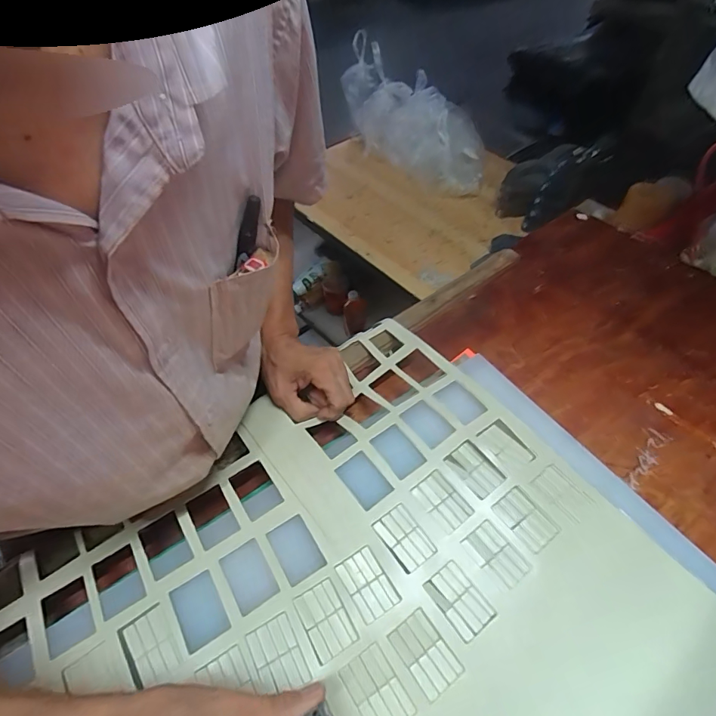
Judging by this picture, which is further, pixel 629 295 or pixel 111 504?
pixel 629 295

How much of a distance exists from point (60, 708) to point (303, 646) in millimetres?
167

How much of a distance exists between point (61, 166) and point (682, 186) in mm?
1145

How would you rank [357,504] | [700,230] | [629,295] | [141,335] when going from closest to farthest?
[141,335]
[357,504]
[629,295]
[700,230]

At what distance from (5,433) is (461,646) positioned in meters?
0.357

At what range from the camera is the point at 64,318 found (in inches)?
8.90

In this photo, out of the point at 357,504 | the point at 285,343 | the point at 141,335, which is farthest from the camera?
the point at 285,343

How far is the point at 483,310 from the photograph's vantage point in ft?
2.151

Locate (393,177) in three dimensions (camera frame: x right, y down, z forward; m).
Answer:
(0.105, -0.528, 1.290)

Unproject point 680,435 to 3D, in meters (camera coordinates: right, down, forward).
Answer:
(0.387, 0.093, 0.527)

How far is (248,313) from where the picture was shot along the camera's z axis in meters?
0.370

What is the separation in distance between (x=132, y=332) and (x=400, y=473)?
0.295m

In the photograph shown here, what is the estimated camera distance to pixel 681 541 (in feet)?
1.345

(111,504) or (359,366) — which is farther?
(359,366)

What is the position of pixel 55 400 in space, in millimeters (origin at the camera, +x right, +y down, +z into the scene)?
(-169, 24, 246)

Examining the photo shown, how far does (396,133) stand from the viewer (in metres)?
1.295

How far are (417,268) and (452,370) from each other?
1.790 feet

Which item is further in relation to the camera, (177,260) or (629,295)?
(629,295)

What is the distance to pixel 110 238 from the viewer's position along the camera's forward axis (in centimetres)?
20.9

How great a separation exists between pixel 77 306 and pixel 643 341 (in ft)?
2.176

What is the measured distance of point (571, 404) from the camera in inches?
21.83

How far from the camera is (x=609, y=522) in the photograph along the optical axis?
1.372 feet

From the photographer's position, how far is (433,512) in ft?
1.403
